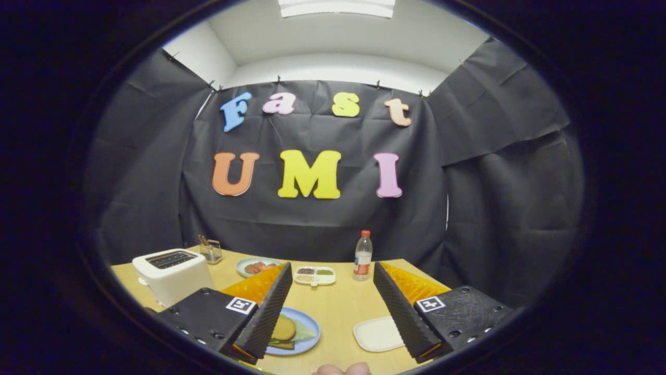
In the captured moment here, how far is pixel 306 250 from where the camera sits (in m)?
0.88

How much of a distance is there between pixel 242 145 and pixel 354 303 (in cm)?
112.1

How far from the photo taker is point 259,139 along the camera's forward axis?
3.098 feet

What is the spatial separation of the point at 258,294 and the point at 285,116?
3.750ft

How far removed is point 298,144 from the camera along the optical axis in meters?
0.97

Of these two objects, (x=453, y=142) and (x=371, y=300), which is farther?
(x=453, y=142)

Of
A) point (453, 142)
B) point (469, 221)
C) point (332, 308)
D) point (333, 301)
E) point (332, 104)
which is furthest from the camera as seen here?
point (332, 104)

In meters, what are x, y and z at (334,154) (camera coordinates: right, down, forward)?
(-0.020, -0.249, 0.997)

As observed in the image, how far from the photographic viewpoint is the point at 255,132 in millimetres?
944

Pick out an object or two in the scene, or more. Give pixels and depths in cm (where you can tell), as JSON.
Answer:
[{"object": "table", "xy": [337, 307], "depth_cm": 36.0}, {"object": "toaster", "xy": [171, 274]}, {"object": "red-capped bottle", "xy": [362, 255], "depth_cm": 56.7}, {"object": "white tray", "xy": [376, 333]}, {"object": "round blue plate", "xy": [307, 344]}, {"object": "wire holder", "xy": [210, 251]}]

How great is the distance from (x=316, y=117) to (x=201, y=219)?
1074 mm

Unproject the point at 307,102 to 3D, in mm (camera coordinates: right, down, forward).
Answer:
(-213, -710, 1014)

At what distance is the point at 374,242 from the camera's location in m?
0.96

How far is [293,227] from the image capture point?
891mm

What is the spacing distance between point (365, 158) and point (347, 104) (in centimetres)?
47.8

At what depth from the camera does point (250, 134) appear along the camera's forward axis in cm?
93.7

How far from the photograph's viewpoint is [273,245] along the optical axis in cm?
85.6

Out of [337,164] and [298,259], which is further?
[337,164]
